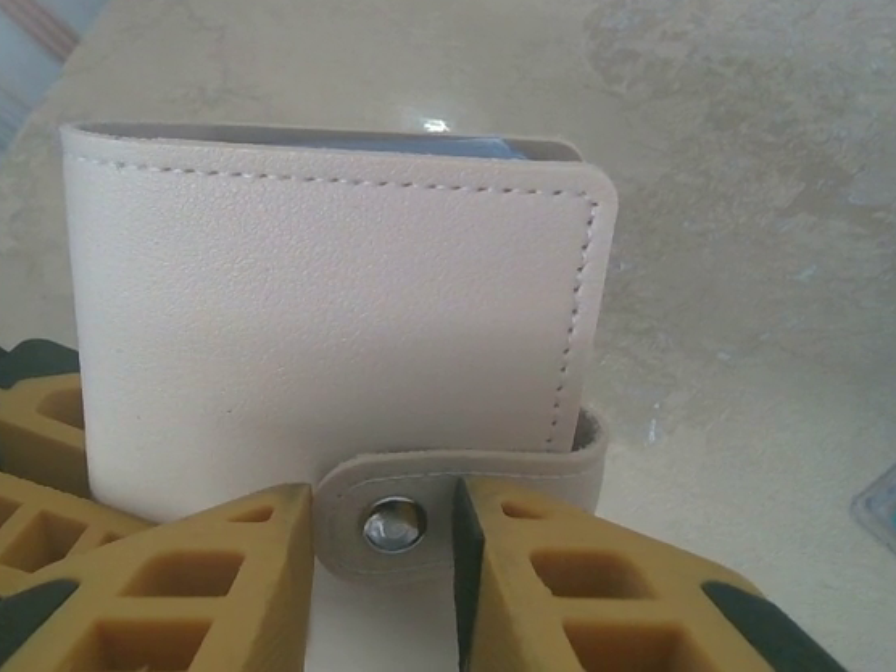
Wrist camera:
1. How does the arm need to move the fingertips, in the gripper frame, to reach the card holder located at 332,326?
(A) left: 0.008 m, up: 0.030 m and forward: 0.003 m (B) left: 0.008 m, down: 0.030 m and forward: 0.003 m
(A) left: 0.008 m, up: 0.030 m and forward: 0.003 m
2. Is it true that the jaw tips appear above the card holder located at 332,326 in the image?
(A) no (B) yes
(A) no
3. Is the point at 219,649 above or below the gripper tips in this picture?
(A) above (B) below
(B) below
